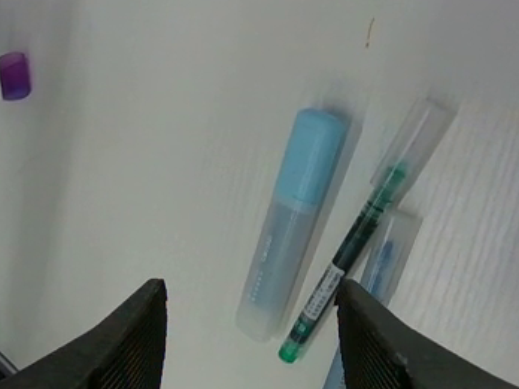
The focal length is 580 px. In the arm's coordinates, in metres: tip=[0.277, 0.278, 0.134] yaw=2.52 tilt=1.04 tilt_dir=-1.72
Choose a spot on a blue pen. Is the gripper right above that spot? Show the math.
Blue pen: pixel (385, 263)
Going straight down, the gripper lands at: (435, 261)
Gap right in the picture ≈ -0.021 m
Gap up in the picture ≈ -0.002 m
Picture right, in the arm's axes = (cos(yaw), sin(yaw)) = (cos(2.52), sin(2.52)) = (-0.813, 0.582)
Picture up, in the arm's axes = (-sin(yaw), cos(yaw)) = (-0.582, -0.813)
Move = gap right * picture right + gap up * picture up = -0.021 * (-0.813, 0.582) + (-0.002) * (-0.582, -0.813) = (0.018, -0.011) m
Target = tip + move = (0.277, 0.278) + (0.018, -0.011) = (0.295, 0.267) m
Distance to move = sqrt(0.018^2 + (-0.011)^2) = 0.021 m
Lined up (within 0.02 m)? 0.021 >= 0.02, so no
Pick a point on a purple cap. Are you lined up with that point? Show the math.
Purple cap: pixel (14, 64)
Going straight down, the gripper lands at: (435, 261)
Gap right in the picture ≈ -0.308 m
Gap up in the picture ≈ 0.133 m
Picture right, in the arm's axes = (cos(yaw), sin(yaw)) = (cos(2.52), sin(2.52)) = (-0.813, 0.582)
Picture up, in the arm's axes = (-sin(yaw), cos(yaw)) = (-0.582, -0.813)
Move = gap right * picture right + gap up * picture up = -0.308 * (-0.813, 0.582) + 0.133 * (-0.582, -0.813) = (0.173, -0.287) m
Target = tip + move = (0.277, 0.278) + (0.173, -0.287) = (0.450, -0.009) m
Distance to move = sqrt(0.173^2 + (-0.287)^2) = 0.335 m
Lined up (within 0.02 m)? 0.335 >= 0.02, so no
